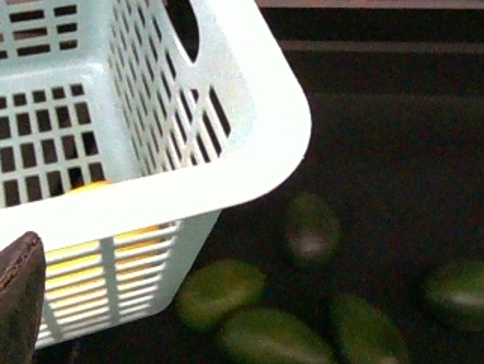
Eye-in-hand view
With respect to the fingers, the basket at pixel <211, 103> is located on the left.
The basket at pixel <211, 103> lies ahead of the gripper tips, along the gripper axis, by 5.8 in.
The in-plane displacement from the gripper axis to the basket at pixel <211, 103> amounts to 0.8 in left and 2.0 in down.
